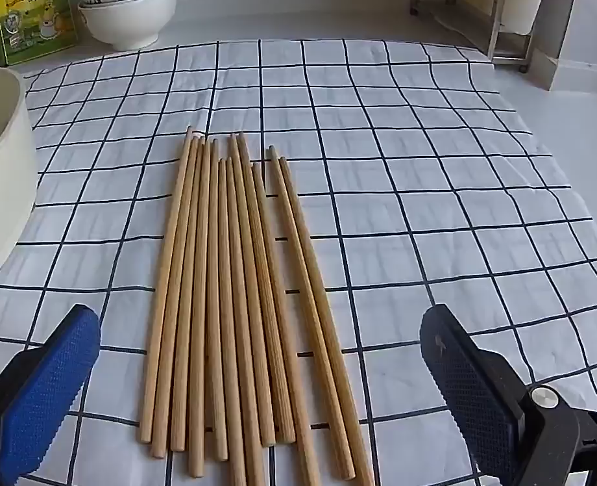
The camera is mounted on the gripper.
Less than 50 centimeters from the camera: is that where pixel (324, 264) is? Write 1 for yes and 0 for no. 1
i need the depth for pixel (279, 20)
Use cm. 50.8 centimeters
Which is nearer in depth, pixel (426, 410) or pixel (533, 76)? pixel (426, 410)
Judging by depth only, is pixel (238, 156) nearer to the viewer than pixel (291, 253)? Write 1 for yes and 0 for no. 0
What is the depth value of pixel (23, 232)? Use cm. 24.1 centimeters
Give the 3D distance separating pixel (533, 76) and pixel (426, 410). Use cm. 46.4 centimeters
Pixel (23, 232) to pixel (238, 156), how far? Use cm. 17.4 centimeters
